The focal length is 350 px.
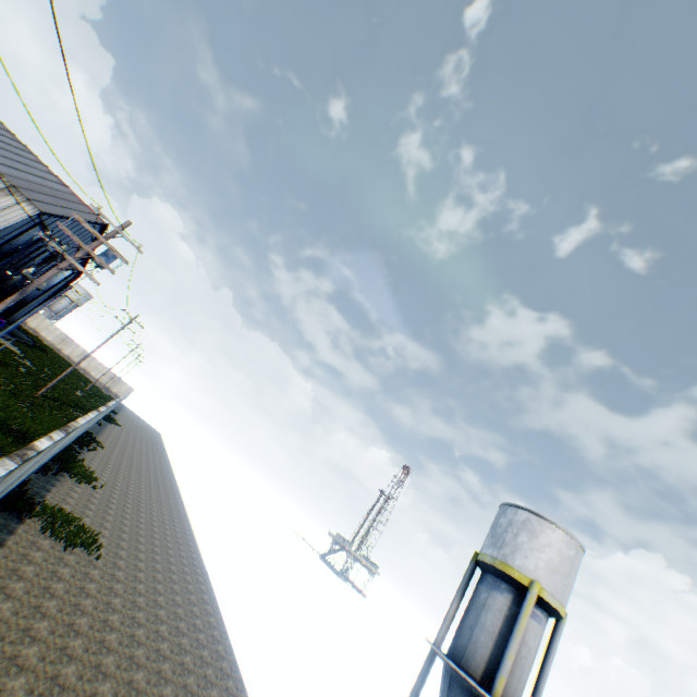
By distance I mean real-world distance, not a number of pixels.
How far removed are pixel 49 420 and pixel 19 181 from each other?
2593 cm

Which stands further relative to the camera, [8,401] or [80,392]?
[80,392]

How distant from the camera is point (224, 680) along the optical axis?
41.2 feet

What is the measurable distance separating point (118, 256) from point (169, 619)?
1416 cm

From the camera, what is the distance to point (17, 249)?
36.6 meters

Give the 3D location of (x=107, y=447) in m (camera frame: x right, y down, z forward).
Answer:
(-21.18, 8.65, 30.59)

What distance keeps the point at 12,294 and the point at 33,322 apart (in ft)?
101

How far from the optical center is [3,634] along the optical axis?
25.7 ft

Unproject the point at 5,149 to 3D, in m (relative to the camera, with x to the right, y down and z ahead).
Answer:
(-35.35, -20.51, 35.97)

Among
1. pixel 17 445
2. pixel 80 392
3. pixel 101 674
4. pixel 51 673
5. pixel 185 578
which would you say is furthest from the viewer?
pixel 80 392

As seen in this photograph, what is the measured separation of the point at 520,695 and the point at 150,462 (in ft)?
126

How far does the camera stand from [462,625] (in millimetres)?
16297

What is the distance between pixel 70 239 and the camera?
137 ft

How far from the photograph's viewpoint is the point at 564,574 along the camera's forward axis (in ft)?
52.6

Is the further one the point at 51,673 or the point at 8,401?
the point at 8,401

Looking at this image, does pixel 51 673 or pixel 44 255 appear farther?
pixel 44 255

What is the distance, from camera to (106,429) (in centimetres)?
3709

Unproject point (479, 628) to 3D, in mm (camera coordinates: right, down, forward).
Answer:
(5866, 12536, 15578)

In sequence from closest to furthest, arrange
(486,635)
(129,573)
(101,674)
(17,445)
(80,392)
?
(101,674), (129,573), (486,635), (17,445), (80,392)

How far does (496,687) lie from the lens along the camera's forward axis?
45.2 ft

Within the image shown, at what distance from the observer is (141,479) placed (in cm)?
2916

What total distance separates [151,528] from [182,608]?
7424 mm

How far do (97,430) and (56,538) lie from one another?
82.5ft
